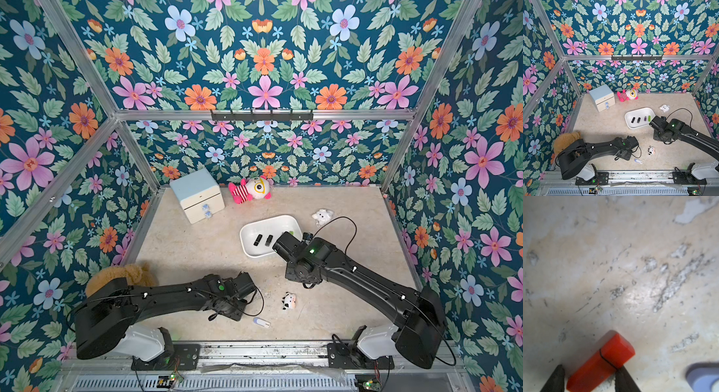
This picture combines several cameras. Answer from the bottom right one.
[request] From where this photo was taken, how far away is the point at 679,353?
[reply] 0.101 m
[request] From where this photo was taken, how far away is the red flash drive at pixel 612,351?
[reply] 0.082 m
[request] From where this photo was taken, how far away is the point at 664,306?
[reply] 0.088 m
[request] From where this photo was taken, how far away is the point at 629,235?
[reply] 0.071 m
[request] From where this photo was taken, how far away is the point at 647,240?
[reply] 0.074 m
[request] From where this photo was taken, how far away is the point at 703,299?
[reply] 0.091 m
